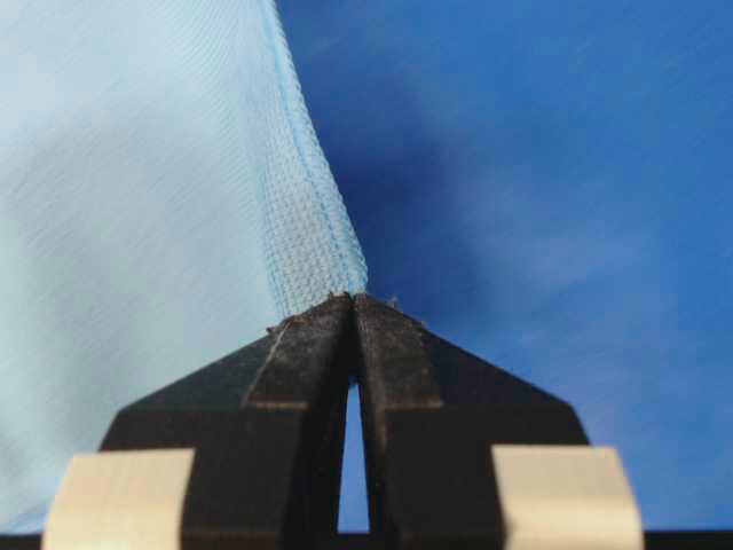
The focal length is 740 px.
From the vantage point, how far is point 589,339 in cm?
21.0

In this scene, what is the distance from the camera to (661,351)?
0.684 ft

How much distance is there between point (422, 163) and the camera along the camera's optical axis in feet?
0.707

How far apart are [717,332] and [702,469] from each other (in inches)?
1.49

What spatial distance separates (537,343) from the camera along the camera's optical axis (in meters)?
0.210

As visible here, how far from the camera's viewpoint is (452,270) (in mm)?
213

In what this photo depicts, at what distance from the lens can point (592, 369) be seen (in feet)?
0.686

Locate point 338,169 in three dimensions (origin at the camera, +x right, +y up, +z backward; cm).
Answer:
(-0.7, 3.4, -21.6)

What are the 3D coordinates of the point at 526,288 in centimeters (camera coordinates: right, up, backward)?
(4.7, -0.1, -21.2)

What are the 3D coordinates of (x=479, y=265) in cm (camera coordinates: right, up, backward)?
(3.3, 0.6, -21.3)

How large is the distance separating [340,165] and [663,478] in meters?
0.126

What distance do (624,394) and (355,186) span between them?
96mm

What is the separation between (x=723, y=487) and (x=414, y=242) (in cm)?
10.9

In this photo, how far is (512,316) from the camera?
8.32 inches

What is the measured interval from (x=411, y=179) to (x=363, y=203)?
0.016m

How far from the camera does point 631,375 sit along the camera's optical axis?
0.208 metres

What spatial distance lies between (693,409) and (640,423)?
0.015 metres

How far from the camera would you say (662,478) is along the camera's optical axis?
20.6cm
